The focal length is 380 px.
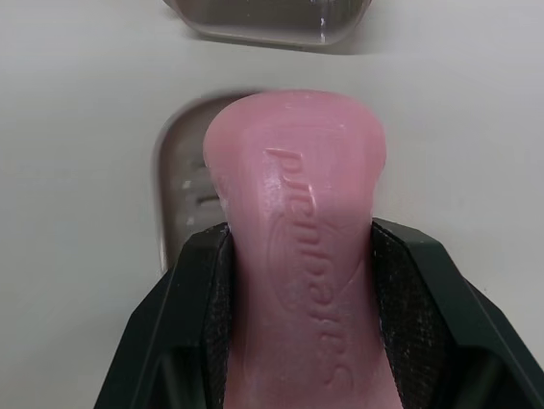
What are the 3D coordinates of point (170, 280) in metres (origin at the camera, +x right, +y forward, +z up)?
(-0.018, 0.067, -0.014)

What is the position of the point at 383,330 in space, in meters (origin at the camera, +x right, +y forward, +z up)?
(0.024, 0.081, -0.027)

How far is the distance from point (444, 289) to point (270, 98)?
6.2 centimetres

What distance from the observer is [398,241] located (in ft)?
0.25

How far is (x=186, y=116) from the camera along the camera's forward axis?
128 millimetres

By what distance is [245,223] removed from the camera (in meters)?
0.08

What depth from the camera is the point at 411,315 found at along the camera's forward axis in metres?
0.07

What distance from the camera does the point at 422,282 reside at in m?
0.07

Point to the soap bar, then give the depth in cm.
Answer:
(300, 254), 8.1 cm

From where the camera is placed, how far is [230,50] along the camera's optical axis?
5.68 inches

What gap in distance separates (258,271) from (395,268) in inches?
1.12

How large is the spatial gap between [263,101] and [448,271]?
0.196ft

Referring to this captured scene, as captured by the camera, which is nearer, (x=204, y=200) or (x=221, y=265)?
(x=221, y=265)

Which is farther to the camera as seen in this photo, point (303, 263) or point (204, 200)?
point (204, 200)

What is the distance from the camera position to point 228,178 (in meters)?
0.09

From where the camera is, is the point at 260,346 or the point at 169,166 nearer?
the point at 260,346

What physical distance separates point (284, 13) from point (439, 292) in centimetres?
12.4

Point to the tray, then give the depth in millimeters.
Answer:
(174,177), 119 millimeters

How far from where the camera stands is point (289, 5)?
0.15m
